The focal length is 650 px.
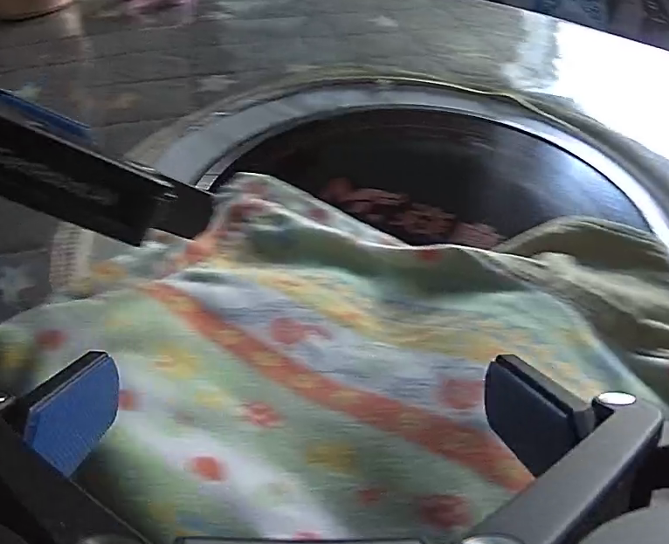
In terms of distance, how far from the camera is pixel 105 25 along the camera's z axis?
1.599ft

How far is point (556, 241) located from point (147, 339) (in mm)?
169

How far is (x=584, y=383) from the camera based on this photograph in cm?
19.8

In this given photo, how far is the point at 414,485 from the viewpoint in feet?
0.558

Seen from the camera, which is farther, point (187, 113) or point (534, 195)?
point (187, 113)

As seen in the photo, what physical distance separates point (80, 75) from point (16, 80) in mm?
50

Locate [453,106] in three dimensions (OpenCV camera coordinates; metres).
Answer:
(0.076, -0.103, 0.395)

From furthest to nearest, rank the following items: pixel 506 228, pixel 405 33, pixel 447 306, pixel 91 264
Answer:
pixel 405 33 → pixel 506 228 → pixel 91 264 → pixel 447 306

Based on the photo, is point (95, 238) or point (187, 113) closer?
point (95, 238)

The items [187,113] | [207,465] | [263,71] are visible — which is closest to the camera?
[207,465]

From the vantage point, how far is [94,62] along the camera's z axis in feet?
1.400

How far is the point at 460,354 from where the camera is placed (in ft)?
0.669

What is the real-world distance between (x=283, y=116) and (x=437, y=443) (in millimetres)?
252

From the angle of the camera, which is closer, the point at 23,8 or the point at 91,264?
the point at 91,264

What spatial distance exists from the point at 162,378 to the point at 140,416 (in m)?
0.019

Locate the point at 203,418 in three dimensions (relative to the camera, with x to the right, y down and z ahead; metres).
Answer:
(-0.039, 0.045, 0.190)

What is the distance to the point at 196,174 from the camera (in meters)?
0.329

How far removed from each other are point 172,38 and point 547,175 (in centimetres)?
29.7

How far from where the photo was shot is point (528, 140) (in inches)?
14.43

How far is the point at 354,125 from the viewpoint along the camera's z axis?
373mm

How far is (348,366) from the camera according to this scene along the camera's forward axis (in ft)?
0.680

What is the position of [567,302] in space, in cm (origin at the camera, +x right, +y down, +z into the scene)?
(8.5, 1.2, 22.6)

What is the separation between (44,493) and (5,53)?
48.1 cm
